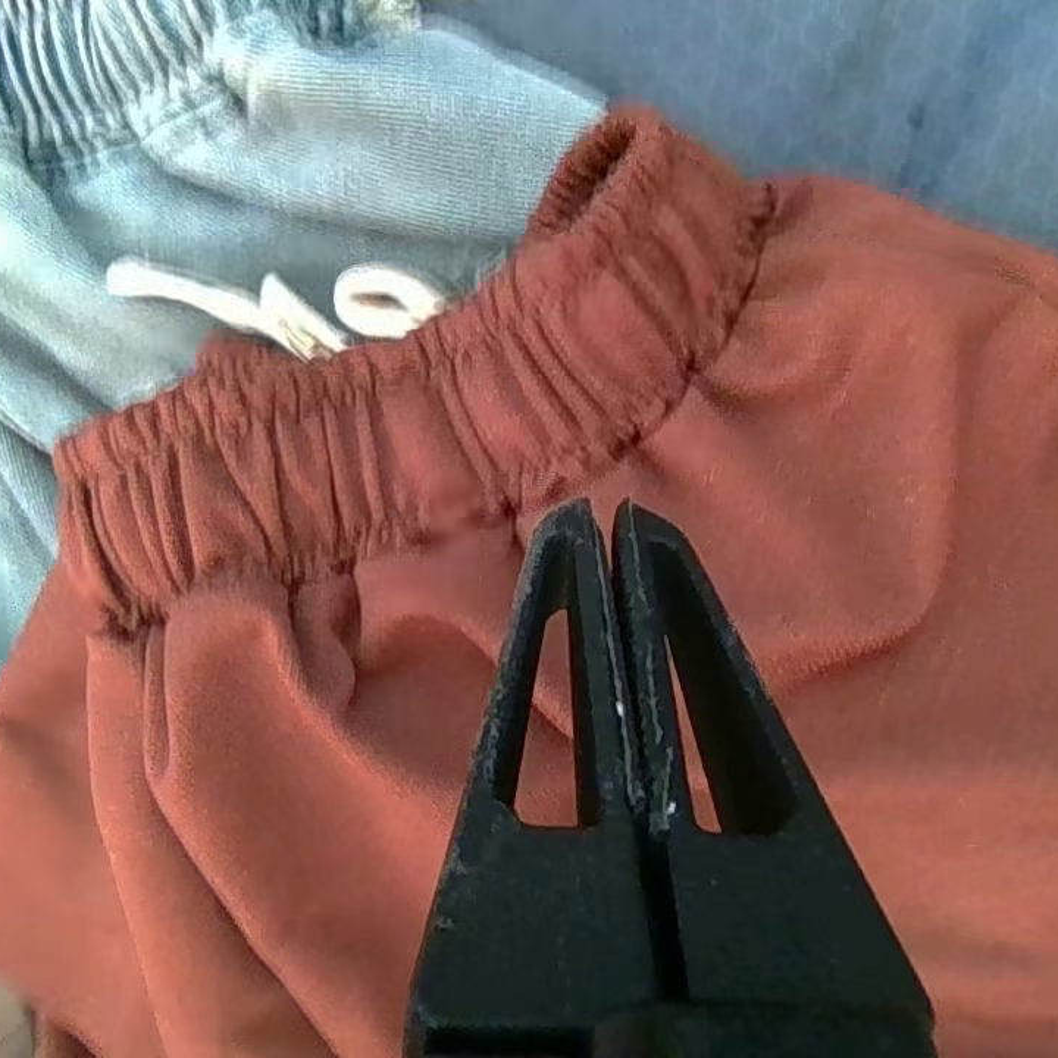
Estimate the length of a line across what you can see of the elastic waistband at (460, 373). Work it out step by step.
Actual span: about 14.5 cm
Edges: (83, 589), (771, 197)
Span in the image = sqrt((771 - 83)^2 + (589 - 197)^2) = 792 px
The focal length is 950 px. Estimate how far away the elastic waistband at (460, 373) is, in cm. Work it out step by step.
Depth = focal length * actual span / span in the image = 950 * 14.5 / 792 = 17.4 cm
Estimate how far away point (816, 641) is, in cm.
16.1
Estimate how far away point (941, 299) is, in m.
0.16
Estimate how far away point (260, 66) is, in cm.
20.2
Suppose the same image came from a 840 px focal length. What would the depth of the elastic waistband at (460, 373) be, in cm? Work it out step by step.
Depth = focal length * actual span / span in the image = 840 * 14.5 / 792 = 15.4 cm
